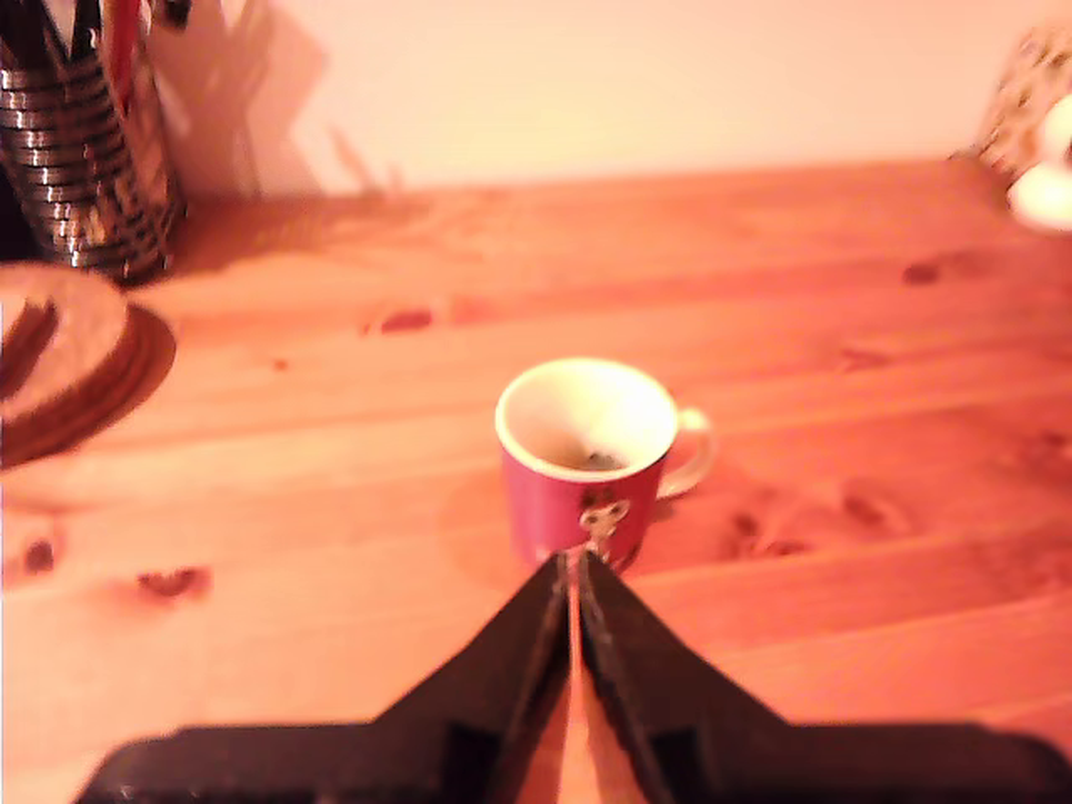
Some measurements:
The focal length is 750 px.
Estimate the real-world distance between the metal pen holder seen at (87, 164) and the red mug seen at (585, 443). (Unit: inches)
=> 15.6 inches.
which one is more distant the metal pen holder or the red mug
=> The metal pen holder.
